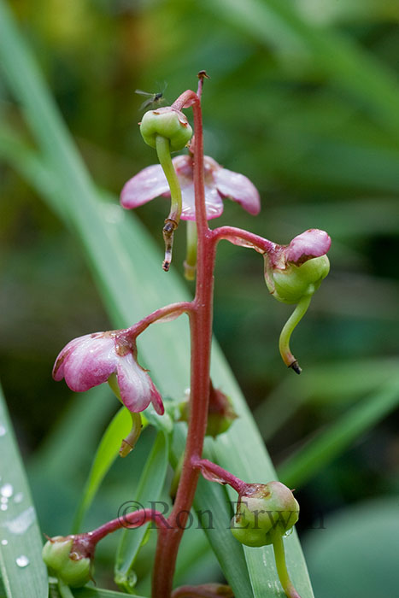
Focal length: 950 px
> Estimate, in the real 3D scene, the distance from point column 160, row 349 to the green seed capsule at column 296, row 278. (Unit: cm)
3.8 cm
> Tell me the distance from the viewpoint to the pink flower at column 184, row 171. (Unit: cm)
9.5 cm
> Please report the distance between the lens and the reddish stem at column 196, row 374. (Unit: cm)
9.0 cm
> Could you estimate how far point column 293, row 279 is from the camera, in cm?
8.2 cm
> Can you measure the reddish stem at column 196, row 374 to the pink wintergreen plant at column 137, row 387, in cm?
0.9 cm
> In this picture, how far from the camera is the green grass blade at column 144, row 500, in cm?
9.8 cm
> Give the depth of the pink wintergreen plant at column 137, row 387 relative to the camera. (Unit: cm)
8.3 cm
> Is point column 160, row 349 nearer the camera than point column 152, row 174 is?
no
